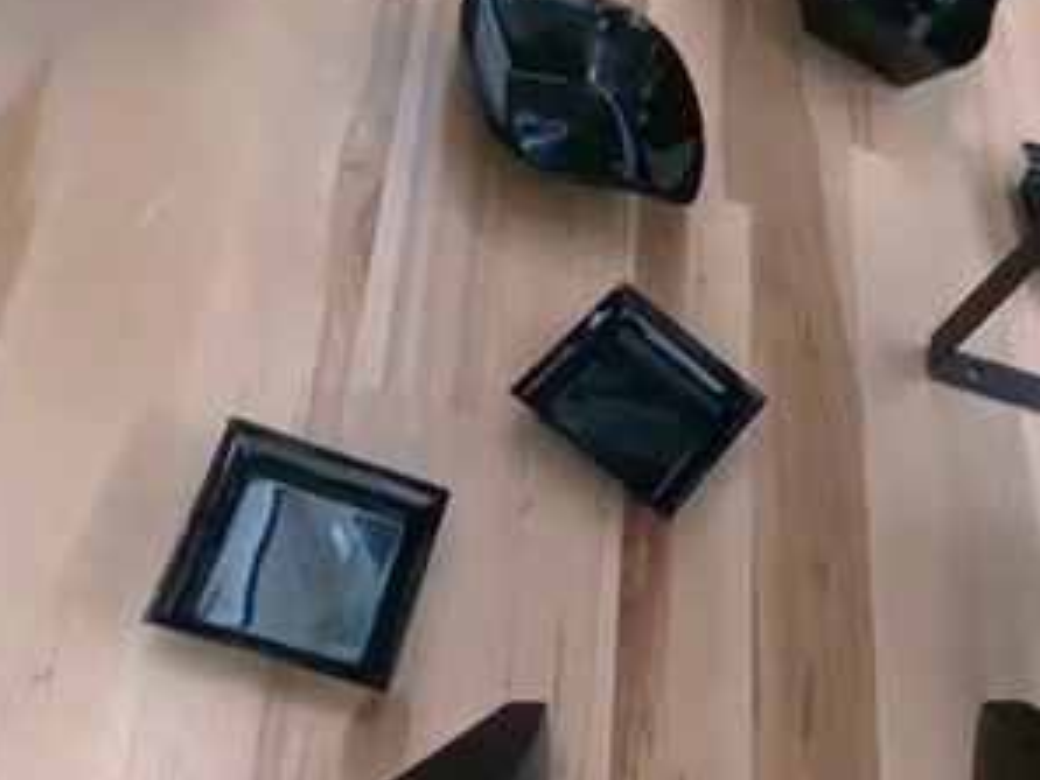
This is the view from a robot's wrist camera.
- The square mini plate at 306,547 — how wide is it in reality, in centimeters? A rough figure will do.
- about 6 cm
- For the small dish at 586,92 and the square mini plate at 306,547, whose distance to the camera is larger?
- the small dish
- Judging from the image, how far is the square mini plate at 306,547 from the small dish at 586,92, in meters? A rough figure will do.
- about 0.19 m
